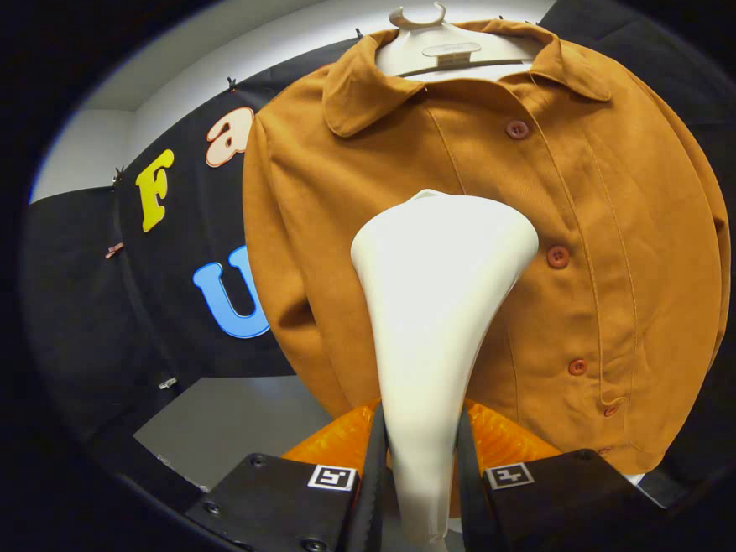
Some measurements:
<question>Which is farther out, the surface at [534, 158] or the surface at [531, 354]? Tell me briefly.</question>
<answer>The surface at [531, 354].</answer>
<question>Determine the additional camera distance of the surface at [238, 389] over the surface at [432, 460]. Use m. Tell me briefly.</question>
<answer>Just about 0.345 m.</answer>
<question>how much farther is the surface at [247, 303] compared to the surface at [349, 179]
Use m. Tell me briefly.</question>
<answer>Approximately 0.659 m.</answer>
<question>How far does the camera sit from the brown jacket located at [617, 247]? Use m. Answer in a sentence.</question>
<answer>That's 0.125 m.</answer>
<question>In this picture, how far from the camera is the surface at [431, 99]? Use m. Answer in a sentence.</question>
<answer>That's 0.142 m.</answer>
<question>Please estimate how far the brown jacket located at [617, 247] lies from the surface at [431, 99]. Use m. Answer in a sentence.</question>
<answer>The distance is about 0.170 m.</answer>
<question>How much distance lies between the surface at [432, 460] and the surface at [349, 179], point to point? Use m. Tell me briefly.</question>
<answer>Straight line: 0.193 m.</answer>
